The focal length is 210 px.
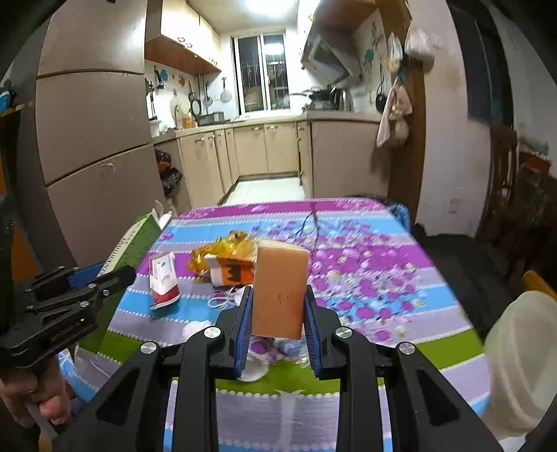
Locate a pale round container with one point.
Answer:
(522, 362)

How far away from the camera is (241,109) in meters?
2.686

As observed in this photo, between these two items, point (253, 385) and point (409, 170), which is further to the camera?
point (409, 170)

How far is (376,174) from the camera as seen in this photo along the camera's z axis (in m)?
1.200

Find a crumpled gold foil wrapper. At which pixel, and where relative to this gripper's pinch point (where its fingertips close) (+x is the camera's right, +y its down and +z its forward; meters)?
[230,248], offset (-0.067, -0.020, 0.160)

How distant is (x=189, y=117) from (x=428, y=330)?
2.721 meters

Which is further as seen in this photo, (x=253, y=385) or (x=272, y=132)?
(x=272, y=132)

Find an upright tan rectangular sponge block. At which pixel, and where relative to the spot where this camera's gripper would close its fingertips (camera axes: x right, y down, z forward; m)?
(280, 288), offset (0.000, -0.009, -0.019)

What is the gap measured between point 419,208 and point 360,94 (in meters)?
1.195

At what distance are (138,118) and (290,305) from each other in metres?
0.950

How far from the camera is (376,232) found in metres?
0.411

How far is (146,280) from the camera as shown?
0.334m

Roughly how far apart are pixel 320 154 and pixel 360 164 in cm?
25.8

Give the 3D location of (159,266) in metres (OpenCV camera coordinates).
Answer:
(-0.216, 0.053, 0.344)

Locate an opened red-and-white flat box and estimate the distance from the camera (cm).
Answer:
(164, 278), 31.5 cm

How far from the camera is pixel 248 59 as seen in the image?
229.4cm

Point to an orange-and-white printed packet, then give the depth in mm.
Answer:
[233, 271], 281 mm

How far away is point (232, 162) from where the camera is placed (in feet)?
7.771

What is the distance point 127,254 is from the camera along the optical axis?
0.493 feet

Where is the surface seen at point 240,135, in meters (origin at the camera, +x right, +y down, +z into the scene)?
(-0.483, -1.288, 2.475)

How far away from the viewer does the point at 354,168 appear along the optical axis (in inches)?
46.98

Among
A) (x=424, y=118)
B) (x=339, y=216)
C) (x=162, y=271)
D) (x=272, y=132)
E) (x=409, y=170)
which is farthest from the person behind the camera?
(x=272, y=132)
